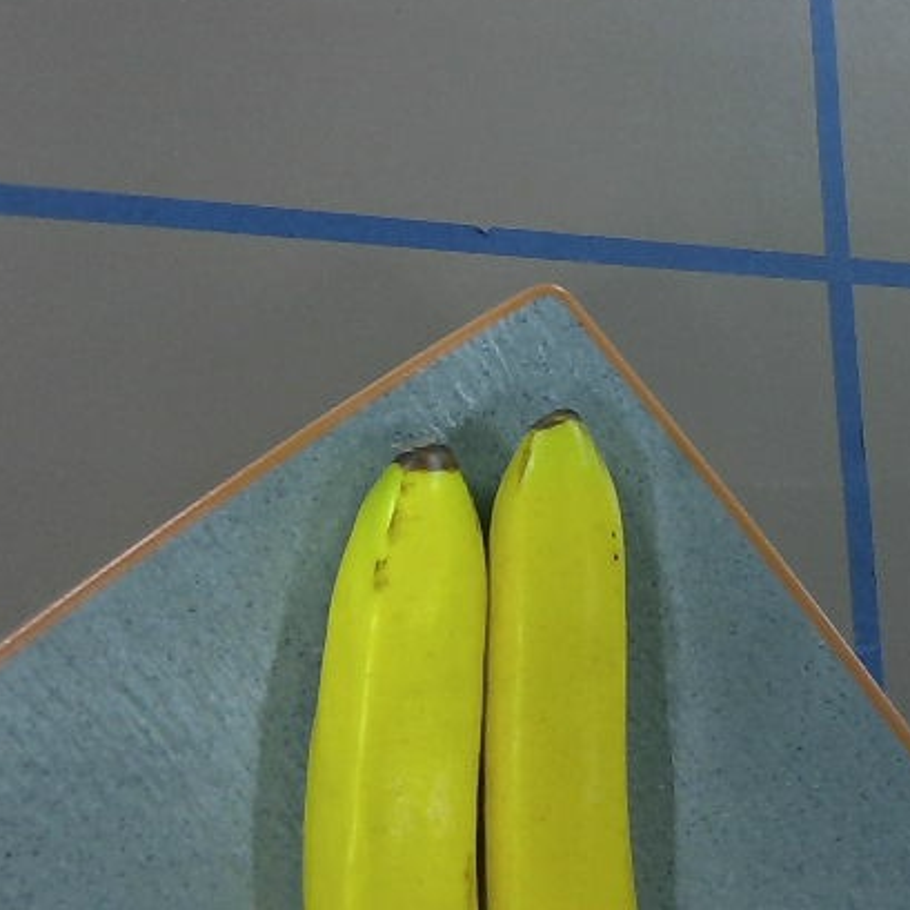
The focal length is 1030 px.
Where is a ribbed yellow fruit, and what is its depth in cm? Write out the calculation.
Position in the image: (394, 753)
Opposite edges: (322, 675), (482, 680)
Size in pixels = √((482 − 322)² + (680 − 675)²) = 160 px
Real size ≈ 3.8 cm
Depth = focal length × real size / size in pixels = 1030 × 3.8 / 160 = 24.5 cm
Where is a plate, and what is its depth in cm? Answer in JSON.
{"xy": [107, 764], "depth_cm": 24.5}
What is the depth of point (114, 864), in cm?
24.3
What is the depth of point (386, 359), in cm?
33.8
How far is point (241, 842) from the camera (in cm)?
25.1
